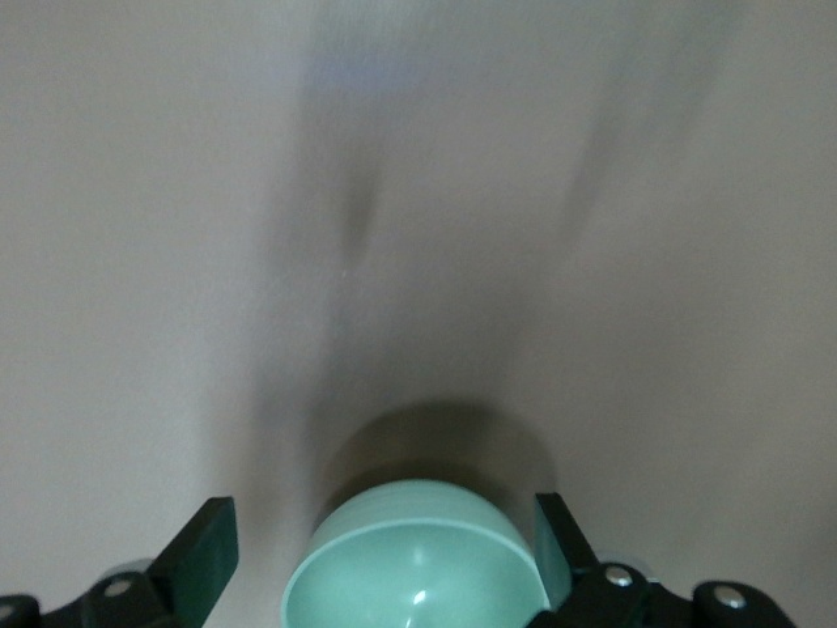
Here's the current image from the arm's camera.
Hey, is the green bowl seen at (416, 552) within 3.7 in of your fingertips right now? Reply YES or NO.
NO
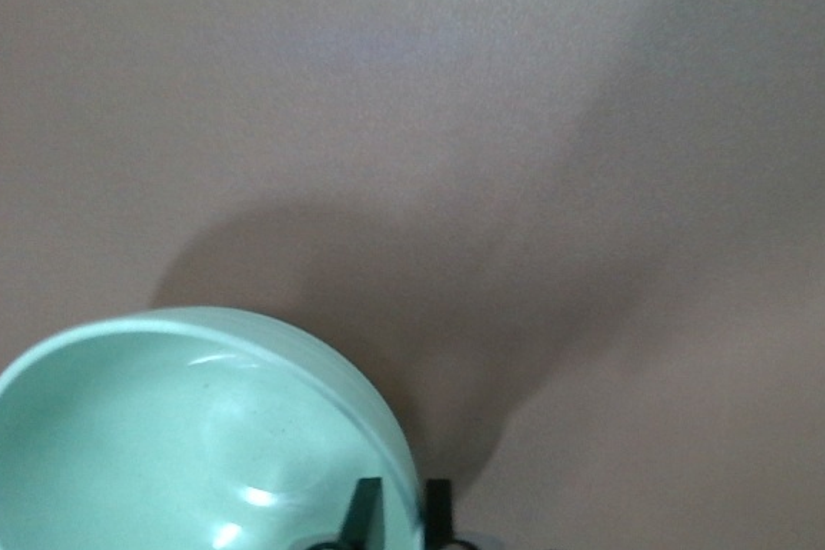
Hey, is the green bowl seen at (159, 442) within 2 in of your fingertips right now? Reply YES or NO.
NO
